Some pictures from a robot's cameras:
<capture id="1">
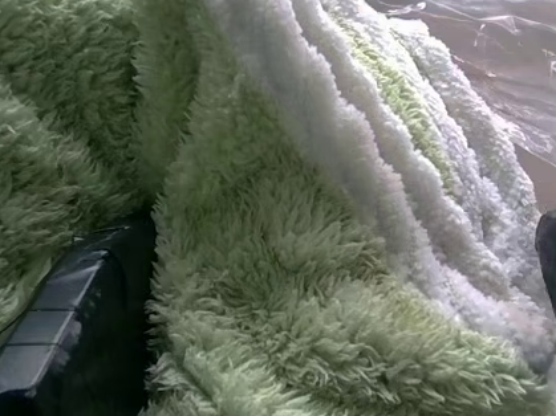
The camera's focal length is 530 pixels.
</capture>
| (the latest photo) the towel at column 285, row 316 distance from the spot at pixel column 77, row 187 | 3.9 centimetres |
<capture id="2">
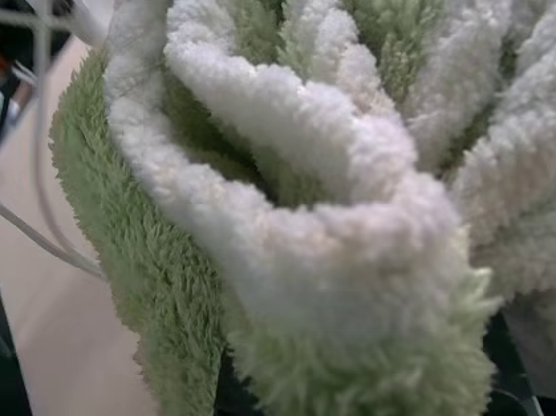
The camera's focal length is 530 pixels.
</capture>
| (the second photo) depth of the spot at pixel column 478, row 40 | 5.6 centimetres |
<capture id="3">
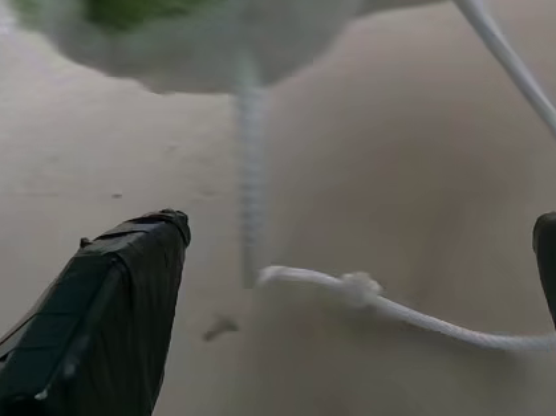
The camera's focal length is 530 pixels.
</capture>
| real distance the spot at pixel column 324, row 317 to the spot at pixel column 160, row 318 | 5.1 centimetres |
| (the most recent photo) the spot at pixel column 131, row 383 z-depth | 7.3 centimetres |
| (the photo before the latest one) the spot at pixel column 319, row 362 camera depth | 5.2 centimetres |
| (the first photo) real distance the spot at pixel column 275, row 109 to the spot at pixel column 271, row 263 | 2.2 centimetres |
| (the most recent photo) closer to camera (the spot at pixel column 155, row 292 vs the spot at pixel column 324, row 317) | the spot at pixel column 155, row 292 |
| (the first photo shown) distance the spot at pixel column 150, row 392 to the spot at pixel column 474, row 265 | 5.2 centimetres |
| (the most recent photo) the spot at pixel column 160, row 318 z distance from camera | 8.5 centimetres |
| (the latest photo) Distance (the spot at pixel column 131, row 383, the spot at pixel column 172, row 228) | 3.1 centimetres |
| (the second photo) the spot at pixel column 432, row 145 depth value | 5.8 centimetres |
